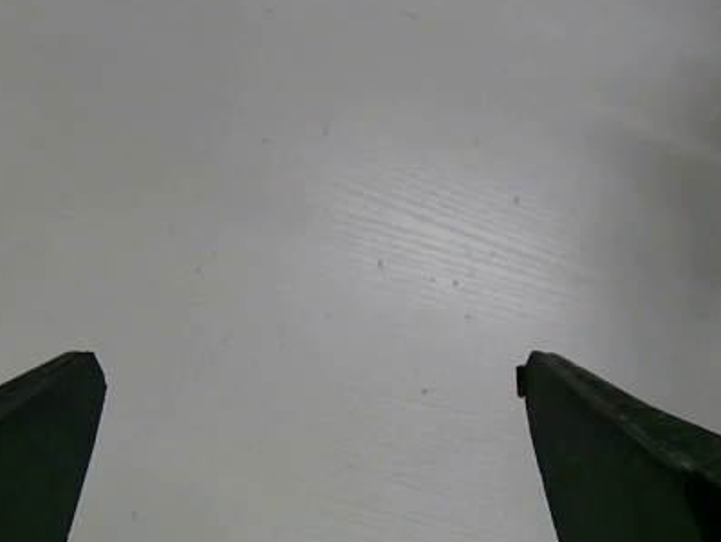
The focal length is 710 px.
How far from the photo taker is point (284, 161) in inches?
15.27

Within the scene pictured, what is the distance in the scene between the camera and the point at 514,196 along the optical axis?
41.1 centimetres

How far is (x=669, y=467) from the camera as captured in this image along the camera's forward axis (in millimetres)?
87

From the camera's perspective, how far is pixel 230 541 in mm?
354

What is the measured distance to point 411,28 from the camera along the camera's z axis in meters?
0.413

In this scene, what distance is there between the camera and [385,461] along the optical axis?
375 millimetres

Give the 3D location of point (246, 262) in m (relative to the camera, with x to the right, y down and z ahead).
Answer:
(-0.061, -0.004, 0.376)

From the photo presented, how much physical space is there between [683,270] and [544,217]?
9.2 cm

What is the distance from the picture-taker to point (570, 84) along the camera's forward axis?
1.404ft

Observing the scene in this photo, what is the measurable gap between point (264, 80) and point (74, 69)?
0.101 meters

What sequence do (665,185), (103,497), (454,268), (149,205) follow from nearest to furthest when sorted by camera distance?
(103,497) < (149,205) < (454,268) < (665,185)

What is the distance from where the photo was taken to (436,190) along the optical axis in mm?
402

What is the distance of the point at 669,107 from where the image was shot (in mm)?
438

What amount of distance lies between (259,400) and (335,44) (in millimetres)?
203

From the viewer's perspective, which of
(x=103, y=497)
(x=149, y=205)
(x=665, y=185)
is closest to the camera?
(x=103, y=497)

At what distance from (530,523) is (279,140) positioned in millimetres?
251

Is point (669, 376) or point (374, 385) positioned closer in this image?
point (374, 385)

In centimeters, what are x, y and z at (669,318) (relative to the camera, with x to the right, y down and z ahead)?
(18.1, 2.8, 41.8)

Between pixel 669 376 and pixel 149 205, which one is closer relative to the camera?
pixel 149 205

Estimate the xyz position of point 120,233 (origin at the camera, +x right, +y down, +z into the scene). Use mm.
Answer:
(-125, -19, 365)

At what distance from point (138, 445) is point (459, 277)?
193 mm

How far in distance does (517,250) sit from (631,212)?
0.251 ft
